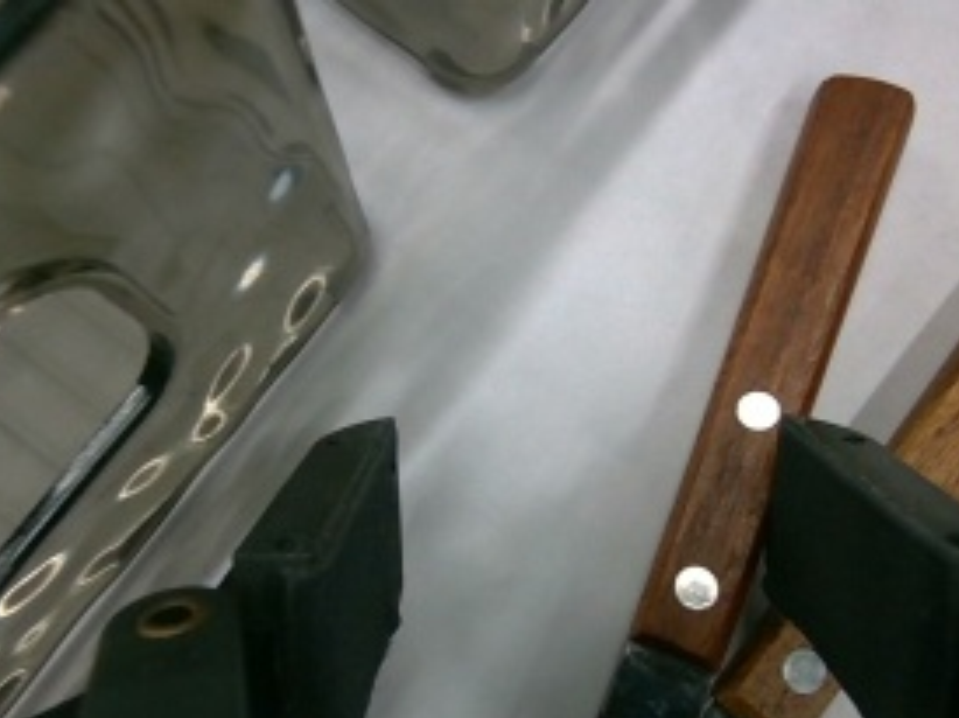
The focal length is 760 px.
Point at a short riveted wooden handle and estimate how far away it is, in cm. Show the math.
Location: (841, 169)
Endpoints: (725, 350), (817, 383)
Span in pixels = √((817 − 725)² + (383 − 350)²) = 98 px
True span ≈ 1.4 cm
Distance from the camera = focal length × true span ÷ span in pixels = 760 × 1.4 ÷ 98 = 10.9 cm
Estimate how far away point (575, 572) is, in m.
0.12
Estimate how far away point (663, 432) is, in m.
0.12
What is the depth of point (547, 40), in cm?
13.0
